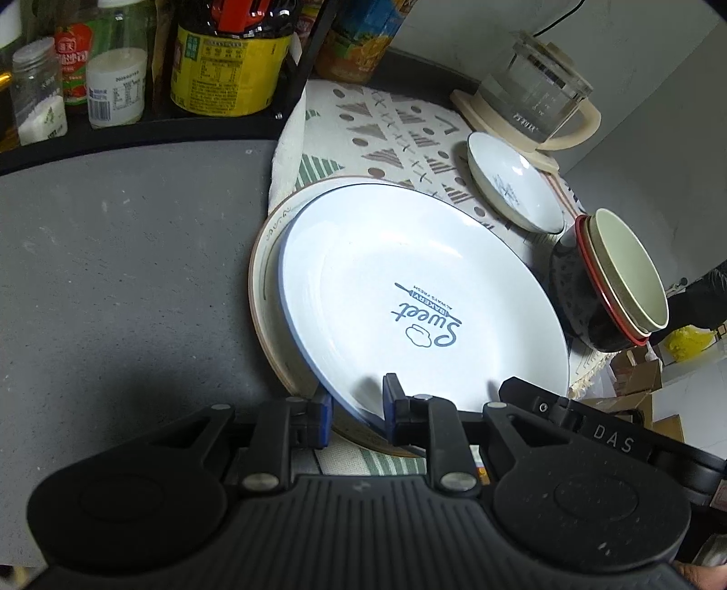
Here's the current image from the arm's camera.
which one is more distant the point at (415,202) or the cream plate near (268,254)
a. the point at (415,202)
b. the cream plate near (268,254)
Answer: a. the point at (415,202)
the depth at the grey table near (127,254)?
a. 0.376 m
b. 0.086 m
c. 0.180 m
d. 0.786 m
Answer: c. 0.180 m
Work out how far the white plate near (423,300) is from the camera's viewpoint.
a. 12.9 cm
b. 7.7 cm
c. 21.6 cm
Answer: c. 21.6 cm
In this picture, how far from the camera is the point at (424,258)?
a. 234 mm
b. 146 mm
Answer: a. 234 mm
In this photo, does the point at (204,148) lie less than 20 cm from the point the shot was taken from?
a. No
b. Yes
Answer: a. No
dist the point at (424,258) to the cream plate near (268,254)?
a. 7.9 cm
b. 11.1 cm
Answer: b. 11.1 cm
